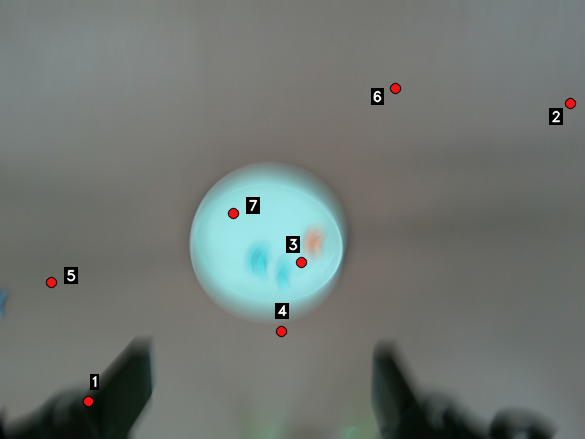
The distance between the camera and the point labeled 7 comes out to 0.50 metres.
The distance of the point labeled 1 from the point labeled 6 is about 0.43 metres.
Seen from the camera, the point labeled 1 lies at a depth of 0.11 metres.
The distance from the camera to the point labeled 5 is 0.55 metres.
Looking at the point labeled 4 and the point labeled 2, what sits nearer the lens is the point labeled 2.
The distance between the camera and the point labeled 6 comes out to 0.45 metres.
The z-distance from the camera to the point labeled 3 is 0.52 metres.
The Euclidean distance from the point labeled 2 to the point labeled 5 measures 0.73 metres.
